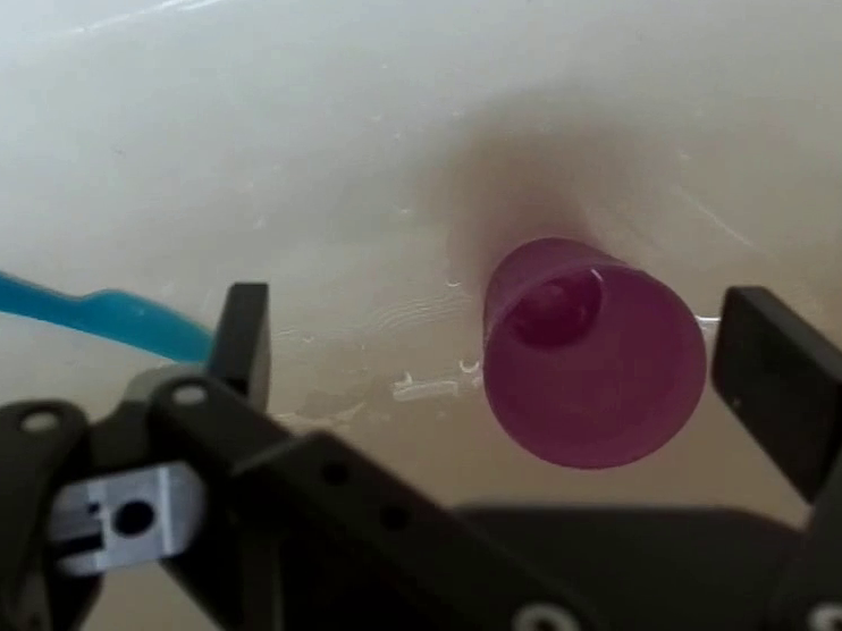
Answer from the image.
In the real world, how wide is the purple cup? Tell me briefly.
Around 8.5 centimetres across.

